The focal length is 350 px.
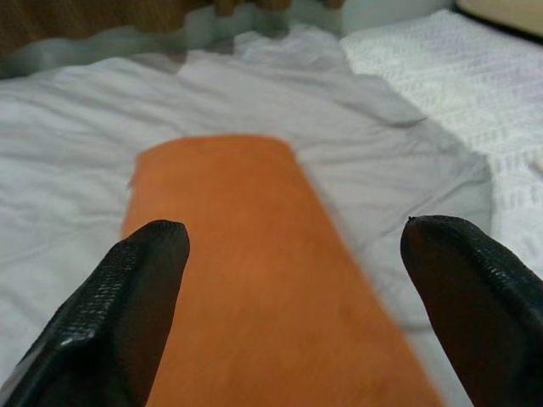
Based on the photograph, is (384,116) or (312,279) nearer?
(312,279)

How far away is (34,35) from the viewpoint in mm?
829

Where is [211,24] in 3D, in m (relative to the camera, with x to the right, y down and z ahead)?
(-0.166, -0.468, 0.892)

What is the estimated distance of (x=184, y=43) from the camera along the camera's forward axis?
35.29 inches

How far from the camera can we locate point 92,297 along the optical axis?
0.06 meters

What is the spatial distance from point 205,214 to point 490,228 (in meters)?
0.36

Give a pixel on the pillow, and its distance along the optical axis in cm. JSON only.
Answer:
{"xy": [247, 270], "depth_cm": 24.3}

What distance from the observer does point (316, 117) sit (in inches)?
24.84

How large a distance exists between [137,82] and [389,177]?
2.028 ft

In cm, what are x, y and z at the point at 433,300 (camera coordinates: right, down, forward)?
(4.0, 2.5, 8.7)

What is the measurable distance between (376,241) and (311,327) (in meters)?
0.21

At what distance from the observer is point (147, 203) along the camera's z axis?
1.143ft

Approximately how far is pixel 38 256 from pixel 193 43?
2.263 feet

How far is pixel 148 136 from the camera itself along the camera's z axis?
0.63 meters

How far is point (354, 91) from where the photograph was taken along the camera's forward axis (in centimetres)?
65.6

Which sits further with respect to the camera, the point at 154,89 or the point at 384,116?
the point at 154,89

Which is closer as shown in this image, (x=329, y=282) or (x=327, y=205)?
(x=329, y=282)

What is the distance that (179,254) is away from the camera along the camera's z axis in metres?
0.10
